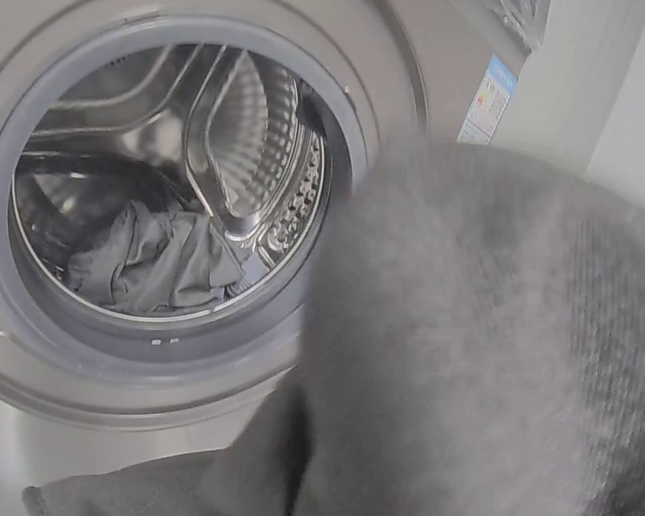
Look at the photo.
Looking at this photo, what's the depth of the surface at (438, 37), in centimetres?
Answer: roughly 27 cm
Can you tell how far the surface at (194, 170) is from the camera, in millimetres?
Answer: roughly 512 mm
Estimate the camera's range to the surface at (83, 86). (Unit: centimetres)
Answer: roughly 38 cm
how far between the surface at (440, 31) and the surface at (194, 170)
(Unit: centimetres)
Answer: roughly 39 cm
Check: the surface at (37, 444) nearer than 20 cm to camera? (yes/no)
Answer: no
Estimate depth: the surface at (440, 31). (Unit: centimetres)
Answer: roughly 27 cm
